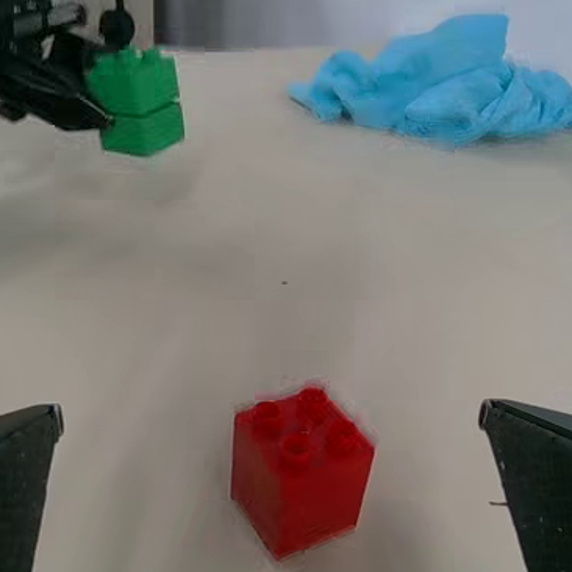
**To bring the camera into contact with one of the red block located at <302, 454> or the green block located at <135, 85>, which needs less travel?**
the red block

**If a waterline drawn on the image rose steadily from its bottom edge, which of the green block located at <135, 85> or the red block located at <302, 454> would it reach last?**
the green block

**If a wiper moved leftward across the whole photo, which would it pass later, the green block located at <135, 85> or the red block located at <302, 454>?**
the green block

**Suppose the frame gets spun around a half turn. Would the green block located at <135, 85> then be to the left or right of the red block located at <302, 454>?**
right

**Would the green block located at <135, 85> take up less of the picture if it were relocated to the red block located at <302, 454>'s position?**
no

